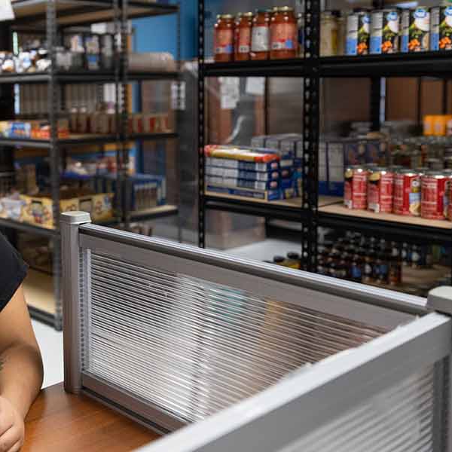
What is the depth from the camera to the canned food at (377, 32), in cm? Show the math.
Edge pixels: (376, 10), (375, 54)
Actual span parallel to the image plane ≈ 13.6 cm
Span in pixels = sqrt((376 - 375)^2 + (54 - 10)^2) = 44 px
Focal length ≈ 790 px
Depth = focal length * actual span / span in pixels = 790 * 13.6 / 44 = 244.2 cm
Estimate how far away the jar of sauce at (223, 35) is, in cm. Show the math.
Edge pixels: (224, 14), (223, 61)
Actual span parallel to the image plane ≈ 17.7 cm
Span in pixels = sqrt((224 - 223)^2 + (61 - 14)^2) = 47 px
Depth = focal length * actual span / span in pixels = 790 * 17.7 / 47 = 297.5 cm
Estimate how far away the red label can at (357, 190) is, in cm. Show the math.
Edge pixels: (357, 165), (355, 209)
Actual span parallel to the image plane ≈ 14.9 cm
Span in pixels = sqrt((357 - 355)^2 + (209 - 165)^2) = 44 px
Depth = focal length * actual span / span in pixels = 790 * 14.9 / 44 = 267.5 cm
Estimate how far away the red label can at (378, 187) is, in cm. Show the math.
Edge pixels: (381, 167), (379, 212)
Actual span parallel to the image plane ≈ 14.7 cm
Span in pixels = sqrt((381 - 379)^2 + (212 - 167)^2) = 45 px
Depth = focal length * actual span / span in pixels = 790 * 14.7 / 45 = 258.1 cm
